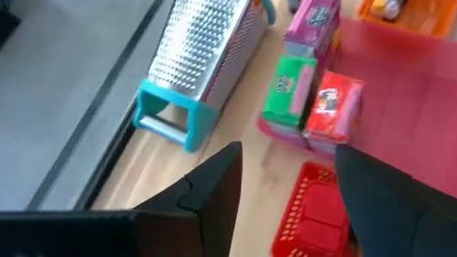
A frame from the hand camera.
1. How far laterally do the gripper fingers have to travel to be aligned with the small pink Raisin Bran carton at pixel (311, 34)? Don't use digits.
Right by four centimetres.
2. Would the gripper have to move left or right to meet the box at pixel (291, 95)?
Right.
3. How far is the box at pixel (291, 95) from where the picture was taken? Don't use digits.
Twenty-eight centimetres.
